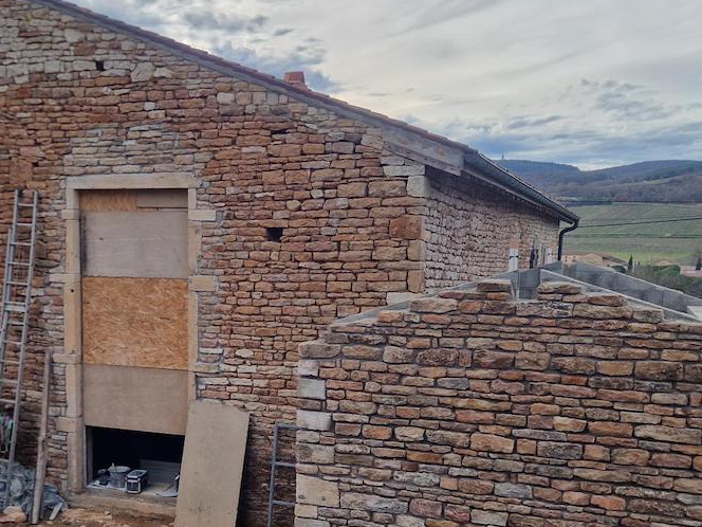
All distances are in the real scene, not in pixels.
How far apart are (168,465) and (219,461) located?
1.77 metres

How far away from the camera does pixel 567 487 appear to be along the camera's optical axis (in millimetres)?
5119

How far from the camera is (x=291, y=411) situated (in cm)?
830

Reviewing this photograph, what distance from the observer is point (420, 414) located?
538 cm

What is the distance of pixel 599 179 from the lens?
5212 cm

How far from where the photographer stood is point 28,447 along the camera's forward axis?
9087 millimetres

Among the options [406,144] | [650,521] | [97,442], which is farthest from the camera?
[97,442]

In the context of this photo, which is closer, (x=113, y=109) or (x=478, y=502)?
(x=478, y=502)

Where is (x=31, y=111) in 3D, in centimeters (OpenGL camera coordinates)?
(-438, 208, -896)

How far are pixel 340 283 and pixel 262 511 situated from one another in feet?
10.3

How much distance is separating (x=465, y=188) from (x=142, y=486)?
6.10 m

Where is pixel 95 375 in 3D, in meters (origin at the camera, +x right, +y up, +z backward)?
(-3.59, -1.56, -9.09)

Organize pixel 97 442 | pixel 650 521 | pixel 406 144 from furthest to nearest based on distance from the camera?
pixel 97 442, pixel 406 144, pixel 650 521

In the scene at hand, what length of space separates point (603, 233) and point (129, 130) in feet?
130

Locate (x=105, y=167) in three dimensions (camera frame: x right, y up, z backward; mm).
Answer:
(-3275, 1273, -8775)

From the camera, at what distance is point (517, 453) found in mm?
5194

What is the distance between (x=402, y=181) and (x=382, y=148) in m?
0.44

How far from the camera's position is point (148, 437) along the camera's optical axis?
10.5 m

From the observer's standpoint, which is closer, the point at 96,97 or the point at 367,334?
the point at 367,334

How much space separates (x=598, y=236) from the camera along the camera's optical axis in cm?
4361

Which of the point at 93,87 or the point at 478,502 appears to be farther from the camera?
the point at 93,87

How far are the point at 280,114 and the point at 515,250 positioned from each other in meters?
6.25

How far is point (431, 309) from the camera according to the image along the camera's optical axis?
537 cm
